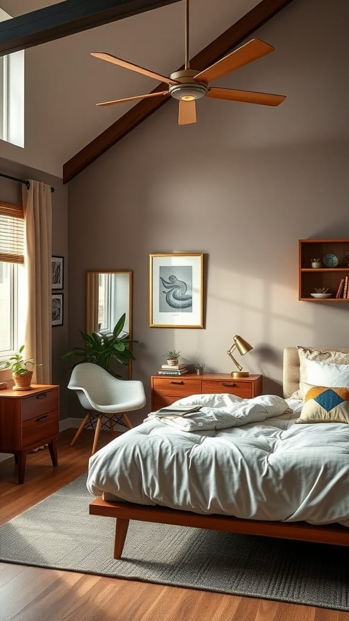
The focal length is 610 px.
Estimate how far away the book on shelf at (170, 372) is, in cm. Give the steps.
Edges: (157, 373), (187, 372)
Physical span ≈ 28.3 cm
Span in the image = √((187 - 157)² + (373 - 372)²) = 30 px
Distance from the camera = focal length × physical span / span in the image = 610 × 28.3 / 30 = 575.4 cm
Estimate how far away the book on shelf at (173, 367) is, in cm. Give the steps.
Edges: (161, 367), (185, 367)
Physical span ≈ 22.8 cm
Span in the image = 185 - 161 = 24 px
Distance from the camera = focal length × physical span / span in the image = 610 × 22.8 / 24 = 579.5 cm
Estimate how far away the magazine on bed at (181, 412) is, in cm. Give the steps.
Edges: (155, 413), (199, 411)
Physical span ≈ 27.7 cm
Span in the image = √((199 - 155)² + (413 - 411)²) = 44 px
Distance from the camera = focal length × physical span / span in the image = 610 × 27.7 / 44 = 384.0 cm
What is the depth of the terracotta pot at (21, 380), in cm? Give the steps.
Edges: (12, 376), (32, 376)
Physical span ≈ 16.2 cm
Span in the image = 32 - 12 = 20 px
Distance from the camera = focal length × physical span / span in the image = 610 × 16.2 / 20 = 494.1 cm
